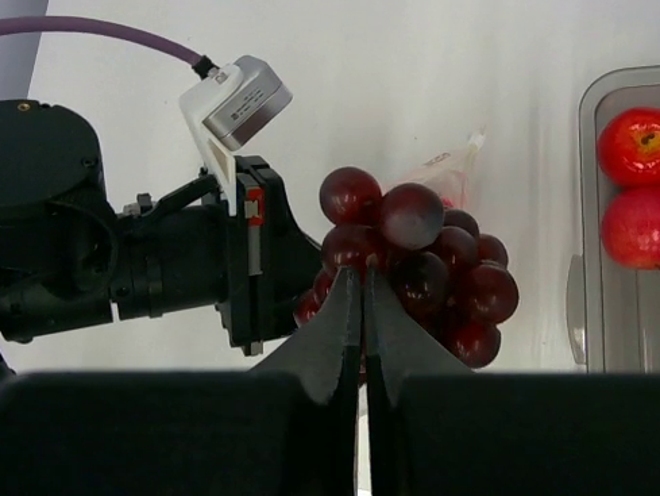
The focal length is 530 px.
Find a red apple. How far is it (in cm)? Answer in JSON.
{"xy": [647, 145], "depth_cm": 46.6}
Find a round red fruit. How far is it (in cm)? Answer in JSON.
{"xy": [350, 195], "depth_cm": 16.2}
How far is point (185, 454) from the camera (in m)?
0.031
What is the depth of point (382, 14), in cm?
64.1
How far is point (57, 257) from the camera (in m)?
0.218
